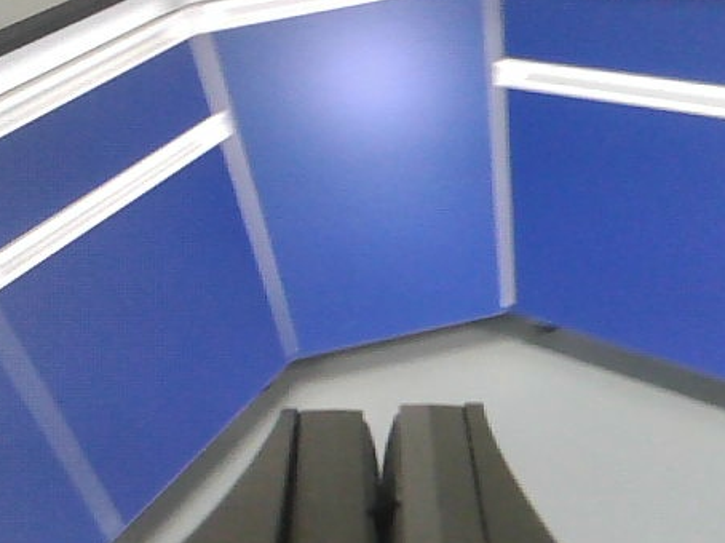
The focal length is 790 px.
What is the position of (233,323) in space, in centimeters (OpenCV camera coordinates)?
(-19.3, 7.8, 118.8)

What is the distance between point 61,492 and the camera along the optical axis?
1003 millimetres

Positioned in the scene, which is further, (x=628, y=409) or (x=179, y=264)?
(x=628, y=409)

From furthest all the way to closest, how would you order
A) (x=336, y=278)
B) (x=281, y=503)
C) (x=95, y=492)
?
(x=336, y=278)
(x=95, y=492)
(x=281, y=503)

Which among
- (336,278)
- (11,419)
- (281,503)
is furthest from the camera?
(336,278)

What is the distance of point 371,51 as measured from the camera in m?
1.03

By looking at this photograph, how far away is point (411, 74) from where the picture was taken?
41.44 inches

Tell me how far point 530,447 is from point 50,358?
0.72m

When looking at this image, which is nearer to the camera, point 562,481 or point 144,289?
point 144,289

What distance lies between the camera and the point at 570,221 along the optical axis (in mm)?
1159

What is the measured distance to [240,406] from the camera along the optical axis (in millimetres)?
1273

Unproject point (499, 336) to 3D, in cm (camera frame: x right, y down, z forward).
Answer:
(24.8, 11.7, 142.5)

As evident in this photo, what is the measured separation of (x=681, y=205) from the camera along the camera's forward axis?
3.390 feet

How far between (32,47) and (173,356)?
46.6cm

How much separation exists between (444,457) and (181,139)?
954 mm

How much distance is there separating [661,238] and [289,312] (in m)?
0.58

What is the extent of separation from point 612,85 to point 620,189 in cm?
15.4

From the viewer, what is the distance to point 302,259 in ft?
3.99

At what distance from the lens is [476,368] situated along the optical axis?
54.14 inches

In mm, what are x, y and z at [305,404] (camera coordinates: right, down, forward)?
(-99, 234, 1386)

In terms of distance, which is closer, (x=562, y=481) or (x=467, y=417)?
(x=467, y=417)

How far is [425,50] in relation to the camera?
103.4cm

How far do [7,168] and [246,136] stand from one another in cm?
32.1
